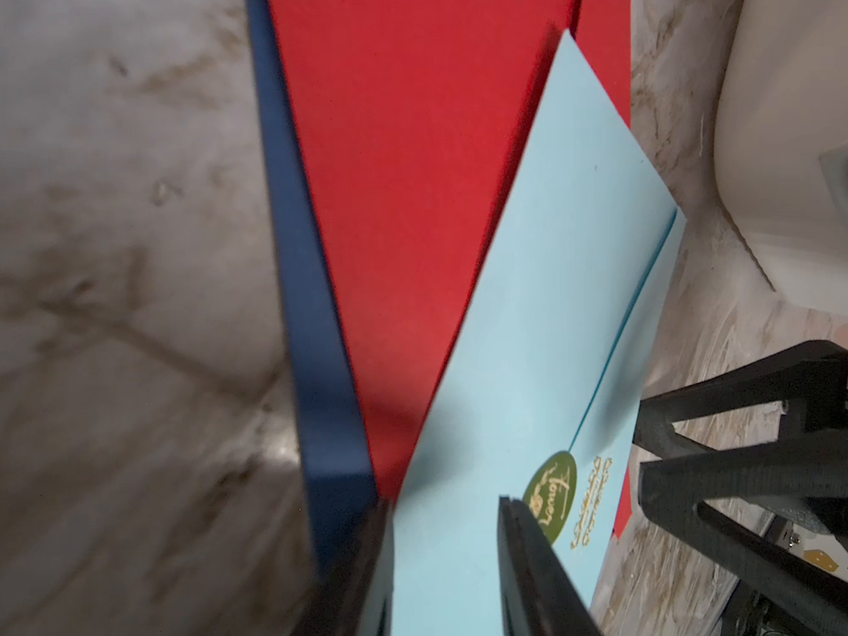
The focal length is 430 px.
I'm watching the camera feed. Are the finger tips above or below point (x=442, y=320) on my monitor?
below
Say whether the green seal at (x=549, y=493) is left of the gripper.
no
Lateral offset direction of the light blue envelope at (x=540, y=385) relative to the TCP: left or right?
right
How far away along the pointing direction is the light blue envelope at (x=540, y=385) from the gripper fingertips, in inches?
1.4 in
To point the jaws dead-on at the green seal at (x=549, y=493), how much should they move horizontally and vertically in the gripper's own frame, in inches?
1.3 in to the right, then 1.2 in down
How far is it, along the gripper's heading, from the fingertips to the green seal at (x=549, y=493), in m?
0.031 m
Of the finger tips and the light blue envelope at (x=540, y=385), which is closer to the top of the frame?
the light blue envelope at (x=540, y=385)
